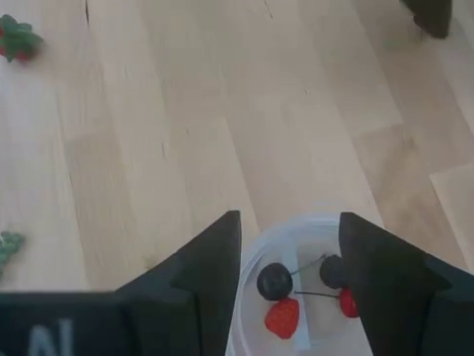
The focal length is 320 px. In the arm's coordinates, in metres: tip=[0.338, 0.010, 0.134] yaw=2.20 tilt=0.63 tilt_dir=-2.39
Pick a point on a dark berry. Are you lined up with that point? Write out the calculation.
Dark berry: pixel (331, 268)
Spot straight below the gripper: (295, 249)
Offset right in the picture ≈ 0.027 m
Offset up in the picture ≈ -0.014 m
Picture right, in the arm's axes = (cos(yaw), sin(yaw)) = (cos(2.20), sin(2.20)) = (-0.589, 0.808)
Picture up, in the arm's axes = (-sin(yaw), cos(yaw)) = (-0.808, -0.589)
Move = offset right × picture right + offset up × picture up = 0.027 × (-0.589, 0.808) + (-0.014) × (-0.808, -0.589) = (-0.005, 0.030) m
Goal = tip + move = (0.338, 0.010) + (-0.005, 0.030) = (0.333, 0.040) m
Distance to move = √((-0.005)² + 0.030²) = 0.030 m
Lined up (within 0.02 m)? 0.030 ≥ 0.02, so no
